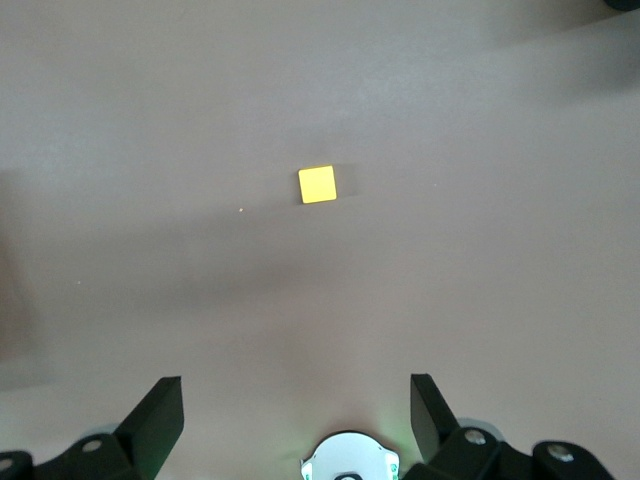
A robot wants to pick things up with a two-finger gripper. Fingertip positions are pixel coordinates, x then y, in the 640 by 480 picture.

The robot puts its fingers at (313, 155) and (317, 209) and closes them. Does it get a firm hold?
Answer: Yes

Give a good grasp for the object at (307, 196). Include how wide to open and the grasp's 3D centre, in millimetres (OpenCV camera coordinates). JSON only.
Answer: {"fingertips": [[296, 186], [340, 179]], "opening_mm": 70, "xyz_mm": [-6, -90, 595]}

